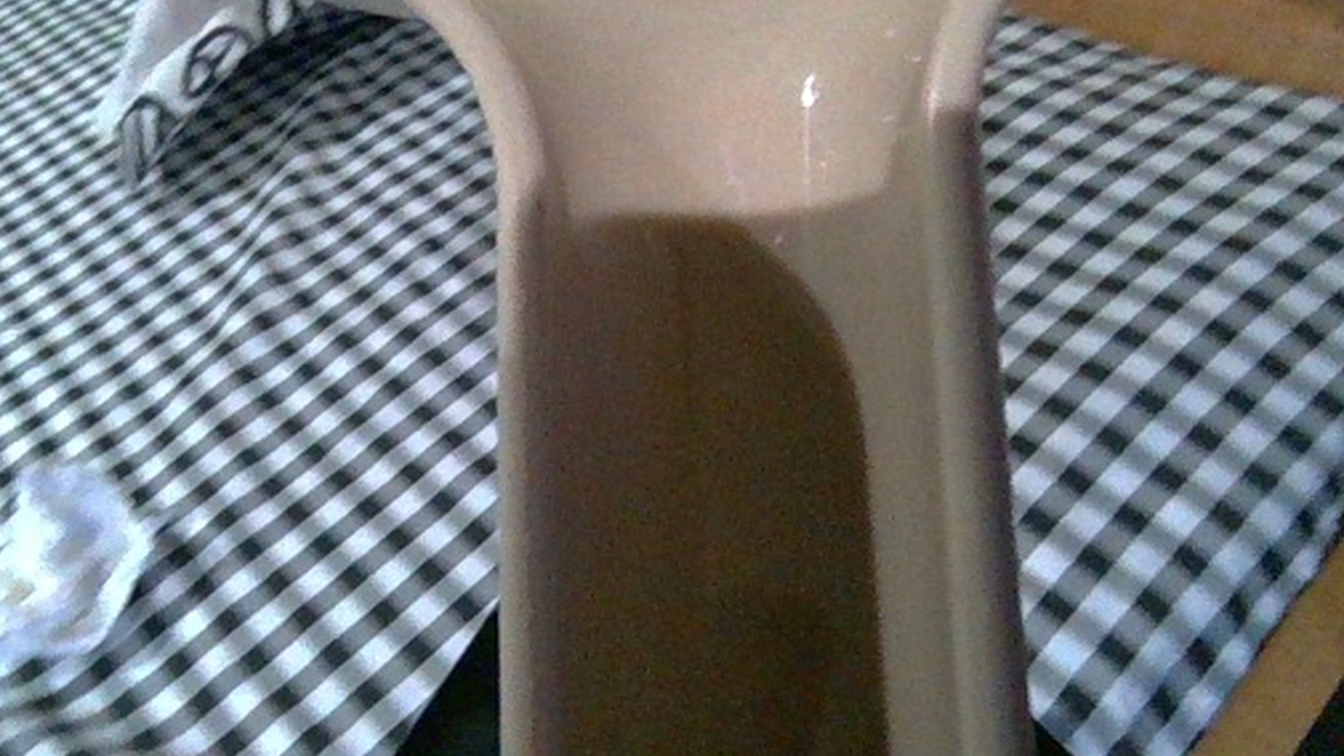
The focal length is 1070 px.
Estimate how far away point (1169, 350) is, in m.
0.392
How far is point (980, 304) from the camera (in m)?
0.066
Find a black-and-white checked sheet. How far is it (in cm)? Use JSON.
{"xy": [286, 344], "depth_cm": 48.7}
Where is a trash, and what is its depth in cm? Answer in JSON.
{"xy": [38, 568], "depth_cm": 41.5}
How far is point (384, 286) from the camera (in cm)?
50.3
